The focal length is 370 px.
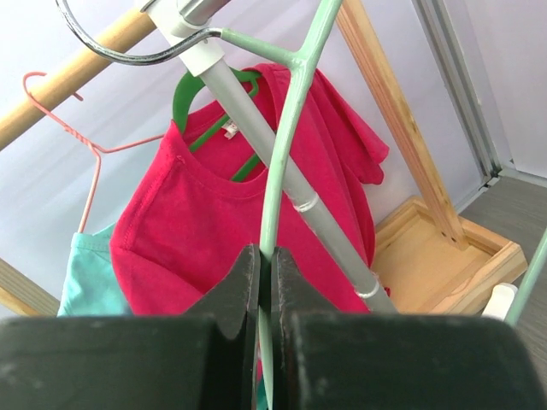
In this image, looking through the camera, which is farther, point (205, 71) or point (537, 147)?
point (537, 147)

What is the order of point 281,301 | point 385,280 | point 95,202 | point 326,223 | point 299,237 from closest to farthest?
point 281,301
point 326,223
point 299,237
point 95,202
point 385,280

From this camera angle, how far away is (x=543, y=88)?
1.779ft

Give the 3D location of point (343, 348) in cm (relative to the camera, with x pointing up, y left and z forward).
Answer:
(-1.3, -0.6, 3.2)

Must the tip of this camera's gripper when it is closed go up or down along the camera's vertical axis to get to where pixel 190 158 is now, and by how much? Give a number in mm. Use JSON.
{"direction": "up", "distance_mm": 68}

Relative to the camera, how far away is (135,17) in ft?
1.227

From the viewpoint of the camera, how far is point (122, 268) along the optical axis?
339 millimetres

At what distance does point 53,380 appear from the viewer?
0.100 ft

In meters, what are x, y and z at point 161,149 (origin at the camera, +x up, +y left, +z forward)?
(0.056, 0.113, 0.373)

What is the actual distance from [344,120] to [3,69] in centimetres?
46.5

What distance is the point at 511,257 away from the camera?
1.717 feet

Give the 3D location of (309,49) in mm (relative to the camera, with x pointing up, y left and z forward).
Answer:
(54, -13, 130)

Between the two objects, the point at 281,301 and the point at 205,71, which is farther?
the point at 205,71

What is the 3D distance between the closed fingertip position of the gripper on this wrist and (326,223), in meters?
0.166

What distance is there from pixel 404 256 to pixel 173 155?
1.595 ft

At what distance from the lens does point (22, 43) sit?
447mm

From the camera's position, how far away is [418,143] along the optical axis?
1.704 feet

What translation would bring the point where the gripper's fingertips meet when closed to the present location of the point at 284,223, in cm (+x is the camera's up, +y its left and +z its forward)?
(-0.4, -1.7, 32.7)

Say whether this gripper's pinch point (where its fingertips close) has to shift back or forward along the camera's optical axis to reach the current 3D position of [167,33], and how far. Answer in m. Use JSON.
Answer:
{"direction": "forward", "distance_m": 0.079}

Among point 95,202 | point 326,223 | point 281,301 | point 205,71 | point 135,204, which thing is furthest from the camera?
point 95,202

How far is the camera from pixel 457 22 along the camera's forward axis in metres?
0.591

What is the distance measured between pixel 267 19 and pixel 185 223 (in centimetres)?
33.5

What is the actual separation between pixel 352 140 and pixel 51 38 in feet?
1.442

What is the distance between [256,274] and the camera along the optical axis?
109 mm

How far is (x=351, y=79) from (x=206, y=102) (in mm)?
269

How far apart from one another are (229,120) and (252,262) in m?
0.349
